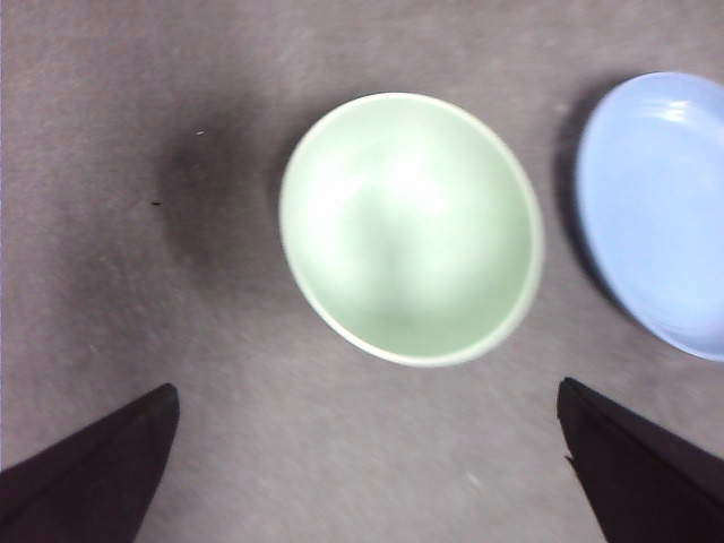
1. Tell me the sideways offset of the green bowl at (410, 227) relative to the end effector.
1) 2.3cm to the right
2) 2.3cm to the left
1
2. Tell me the sideways offset of the blue plate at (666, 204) relative to the end effector.
1) 20.6cm to the right
2) 20.6cm to the left
1
3. How far forward of the tool tip is the green bowl, along the tool axis?
1) 19.6cm
2) 41.0cm
3) 9.3cm
1
4. find the forward offset of the blue plate from the fingertips along the gripper's axis
1) 51.2cm
2) 12.3cm
3) 6.0cm
4) 25.1cm
4
